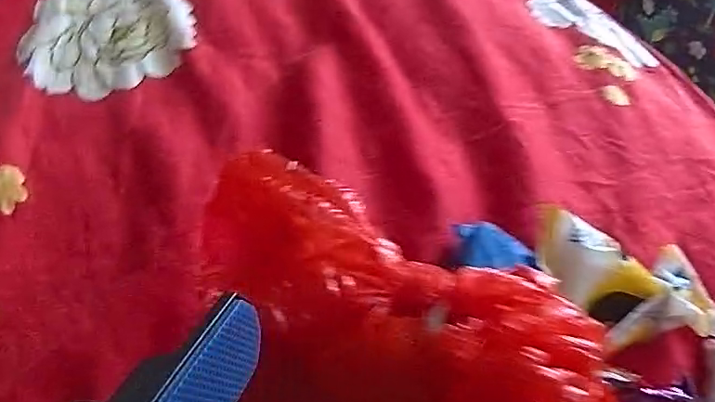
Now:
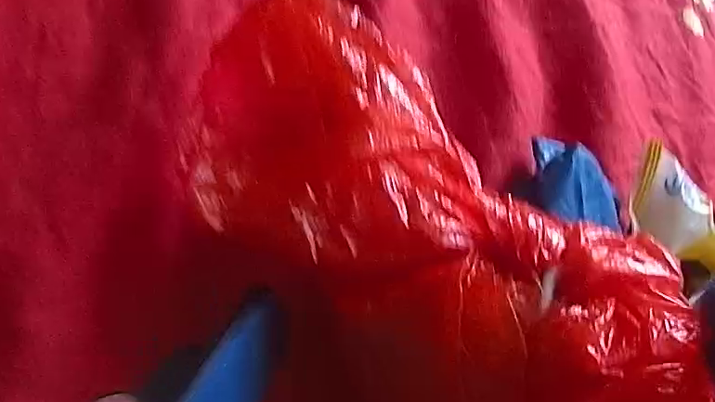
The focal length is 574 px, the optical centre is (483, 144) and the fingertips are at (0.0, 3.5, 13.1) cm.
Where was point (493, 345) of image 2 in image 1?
[390, 359]
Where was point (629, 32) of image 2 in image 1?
[549, 121]
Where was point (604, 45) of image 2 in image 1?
[522, 139]
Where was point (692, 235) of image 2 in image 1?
[601, 270]
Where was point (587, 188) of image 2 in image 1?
[493, 249]
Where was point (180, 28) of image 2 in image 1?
[182, 199]
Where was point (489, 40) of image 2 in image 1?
[414, 160]
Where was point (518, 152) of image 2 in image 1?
[445, 239]
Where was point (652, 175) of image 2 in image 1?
[554, 230]
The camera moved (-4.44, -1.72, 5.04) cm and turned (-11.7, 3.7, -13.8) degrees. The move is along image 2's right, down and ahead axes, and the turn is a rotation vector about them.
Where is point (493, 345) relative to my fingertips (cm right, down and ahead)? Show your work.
Same point in image 1: (390, 359)
Lens distortion: small
Without the rotation = (390, 359) rotated by (11.7, -3.7, 13.8) degrees = (324, 205)
Parallax in x = 324 - 493 = -169 px
Pixels from centre = 324 - 483 = -159 px
Depth = (focal length * move right - pixels from centre * move ahead) / parallax = (574 * (-4.44) - (-159) * 5.04) / (-169) = (-2548.56 - (-801.36)) / (-169) = -1747.2 / (-169) = 10.3 cm
Right of the camera ~ 0.2 cm
Down from the camera ~ 3.8 cm
From the fingertips = (right, down, depth) - fingertips = (0.2, 3.8, 10.3) - (0.0, 3.5, 13.1) = (0.2, 0.3, -2.8) cm
If I closed now, would that point be between the fingertips? maybe
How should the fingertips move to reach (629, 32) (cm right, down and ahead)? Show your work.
Same point in image 1: (549, 121)
Lens distortion: small
Without the rotation = (549, 121) rotated by (11.7, -3.7, 13.8) degrees = (531, 15)
Parallax in x = 531 - 629 = -98 px
Pixels from centre = 531 - 483 = 48 px
Depth = (focal length * move right - pixels from centre * move ahead) / parallax = (574 * (-4.44) - 48 * 5.04) / (-98) = (-2548.56 - 241.92) / (-98) = -2790.48 / (-98) = 28.5 cm
Right of the camera ~ 7.5 cm
Down from the camera ~ -5.8 cm
From the fingertips = (right, down, depth) - fingertips = (7.5, -5.8, 28.5) - (0.0, 3.5, 13.1) = (7.5, -9.3, 15.4) cm
If I closed now, would that point be between the fingertips? no
